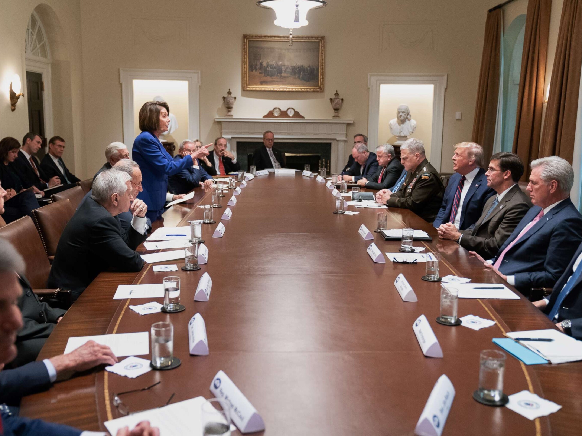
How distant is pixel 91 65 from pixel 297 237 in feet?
28.3

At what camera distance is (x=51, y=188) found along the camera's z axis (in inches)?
298

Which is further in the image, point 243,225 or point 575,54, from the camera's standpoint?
point 575,54

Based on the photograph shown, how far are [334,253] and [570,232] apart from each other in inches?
51.4

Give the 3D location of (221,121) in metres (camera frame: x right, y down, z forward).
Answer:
(-1.34, -1.87, 10.89)

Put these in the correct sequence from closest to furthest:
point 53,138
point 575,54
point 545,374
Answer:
point 545,374
point 575,54
point 53,138

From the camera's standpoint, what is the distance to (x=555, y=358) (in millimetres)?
1805

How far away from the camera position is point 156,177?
4917mm

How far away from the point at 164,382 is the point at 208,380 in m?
0.13

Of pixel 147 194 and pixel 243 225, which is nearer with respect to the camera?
pixel 243 225

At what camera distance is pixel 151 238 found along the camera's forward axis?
353cm

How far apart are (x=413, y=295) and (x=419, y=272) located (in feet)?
1.64

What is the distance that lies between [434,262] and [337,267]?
0.49m

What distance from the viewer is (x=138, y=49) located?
10.7m

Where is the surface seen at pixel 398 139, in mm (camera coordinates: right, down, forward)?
(2166, -1596, 11355)

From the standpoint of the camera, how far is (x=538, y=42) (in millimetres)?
7716

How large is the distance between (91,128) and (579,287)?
10.0m

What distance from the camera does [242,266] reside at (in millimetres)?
2865

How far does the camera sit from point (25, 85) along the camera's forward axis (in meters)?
8.46

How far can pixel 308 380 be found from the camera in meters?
1.62

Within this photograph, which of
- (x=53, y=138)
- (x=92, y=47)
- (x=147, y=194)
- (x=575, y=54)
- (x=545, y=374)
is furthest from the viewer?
(x=92, y=47)

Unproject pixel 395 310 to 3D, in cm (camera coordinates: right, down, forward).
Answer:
(41, 36, 222)
